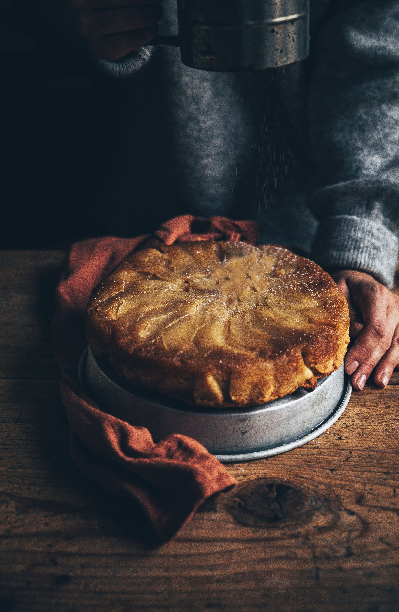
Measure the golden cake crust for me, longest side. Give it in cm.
24.0
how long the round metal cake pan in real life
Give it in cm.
21.6
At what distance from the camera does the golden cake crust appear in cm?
61.0
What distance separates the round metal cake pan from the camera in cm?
56.2
